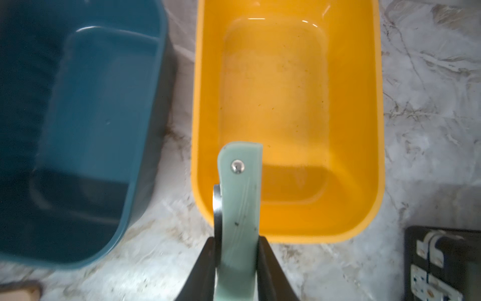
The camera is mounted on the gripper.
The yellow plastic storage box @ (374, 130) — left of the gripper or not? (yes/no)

No.

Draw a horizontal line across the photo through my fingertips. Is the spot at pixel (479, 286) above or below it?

The spot at pixel (479, 286) appears below the fingertips in the photo.

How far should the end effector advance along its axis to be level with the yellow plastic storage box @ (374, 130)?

The yellow plastic storage box @ (374, 130) is 0.078 m ahead.

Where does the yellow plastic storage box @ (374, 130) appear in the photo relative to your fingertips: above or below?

The yellow plastic storage box @ (374, 130) appears above the fingertips in the photo.

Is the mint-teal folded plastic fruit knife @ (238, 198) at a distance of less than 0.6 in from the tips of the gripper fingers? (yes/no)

No.

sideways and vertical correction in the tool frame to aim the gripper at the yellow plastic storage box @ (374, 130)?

The alignment correction needed for the yellow plastic storage box @ (374, 130) in the end effector's frame is 0.120 m to the right and 0.035 m up.

